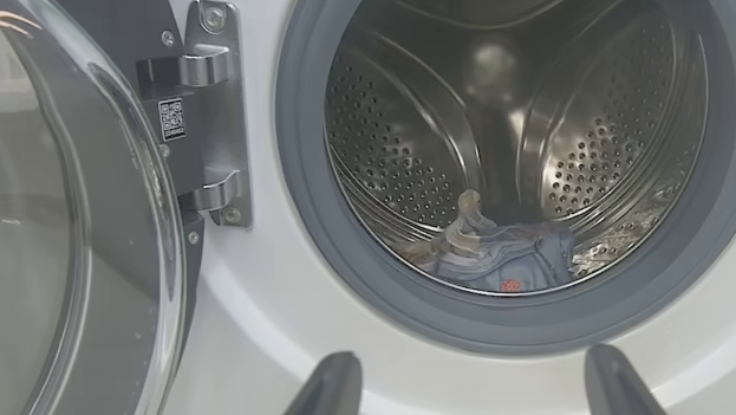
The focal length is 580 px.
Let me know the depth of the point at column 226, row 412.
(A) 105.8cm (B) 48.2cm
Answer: B
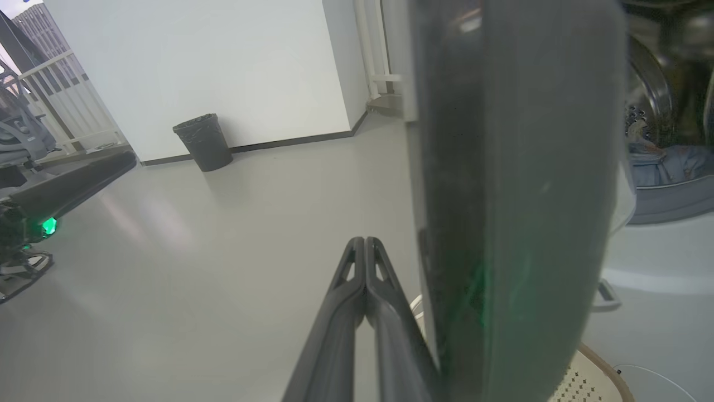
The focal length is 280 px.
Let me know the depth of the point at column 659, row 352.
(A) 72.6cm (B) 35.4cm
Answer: B
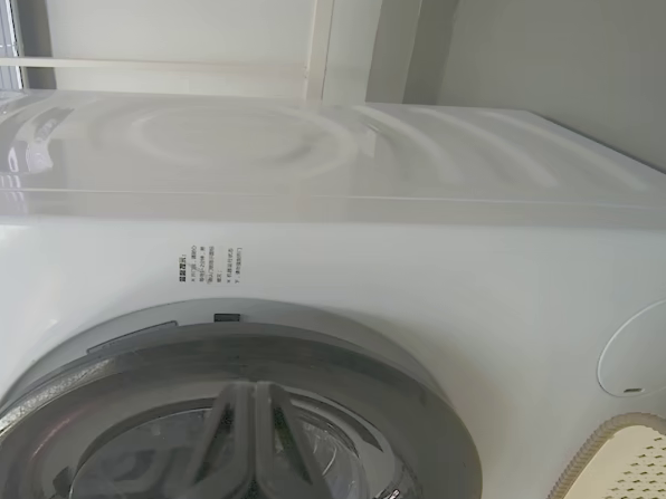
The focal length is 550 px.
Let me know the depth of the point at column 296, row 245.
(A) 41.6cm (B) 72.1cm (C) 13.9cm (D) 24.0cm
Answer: A
